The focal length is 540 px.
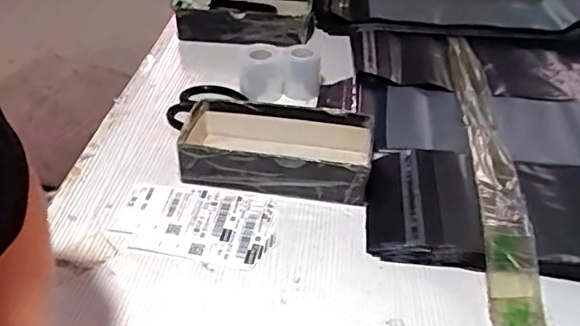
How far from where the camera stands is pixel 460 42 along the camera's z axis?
91.4cm

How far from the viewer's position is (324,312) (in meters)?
0.493

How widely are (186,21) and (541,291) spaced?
0.658 m

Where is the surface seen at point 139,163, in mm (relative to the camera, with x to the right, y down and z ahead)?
(-180, 0, 645)

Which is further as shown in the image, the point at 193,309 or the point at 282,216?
the point at 282,216

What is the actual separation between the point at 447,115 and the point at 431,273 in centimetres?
29.9

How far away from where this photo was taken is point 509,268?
53.0cm

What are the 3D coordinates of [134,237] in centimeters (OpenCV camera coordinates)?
(-15.8, 7.5, 55.1)

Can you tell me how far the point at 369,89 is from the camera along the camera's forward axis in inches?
30.97

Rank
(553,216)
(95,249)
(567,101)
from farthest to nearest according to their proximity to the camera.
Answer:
(567,101)
(553,216)
(95,249)

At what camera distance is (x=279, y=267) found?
20.79 inches

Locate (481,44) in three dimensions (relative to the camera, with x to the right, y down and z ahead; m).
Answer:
(0.323, -0.200, 0.920)

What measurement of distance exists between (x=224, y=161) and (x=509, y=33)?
610 mm

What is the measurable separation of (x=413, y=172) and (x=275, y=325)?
0.238 metres

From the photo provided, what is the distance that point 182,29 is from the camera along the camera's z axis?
0.888 meters

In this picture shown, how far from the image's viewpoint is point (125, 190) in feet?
1.983

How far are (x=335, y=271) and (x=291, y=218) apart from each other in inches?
3.26

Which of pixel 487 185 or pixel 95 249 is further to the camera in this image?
pixel 487 185

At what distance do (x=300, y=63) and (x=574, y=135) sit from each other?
17.91 inches

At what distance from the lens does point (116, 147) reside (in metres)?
0.676

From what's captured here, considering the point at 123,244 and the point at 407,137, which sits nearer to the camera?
the point at 123,244

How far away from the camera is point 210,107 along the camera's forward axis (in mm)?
669

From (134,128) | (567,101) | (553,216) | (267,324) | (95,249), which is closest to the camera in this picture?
(267,324)
